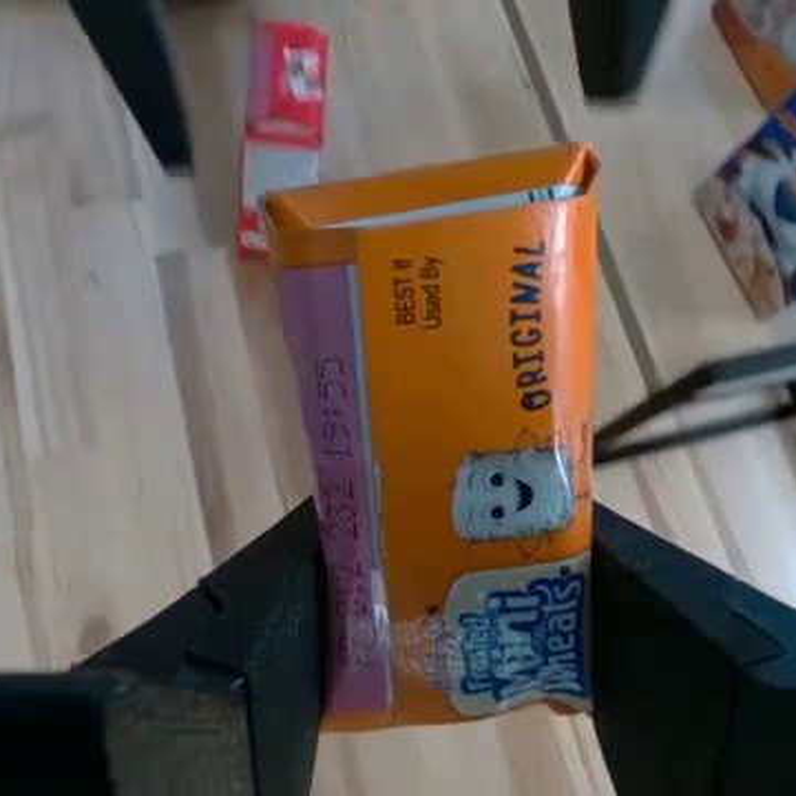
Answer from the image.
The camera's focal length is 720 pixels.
How wide is the orange box, so I know how far to open the claw? (in centimetres)
=> approx. 3.2 centimetres
What's the span of the orange box along its longest direction? (in centimetres)
=> approx. 6.7 centimetres
Find the distance between the orange box and the camera. (in centimetres)
=> approx. 8.0 centimetres
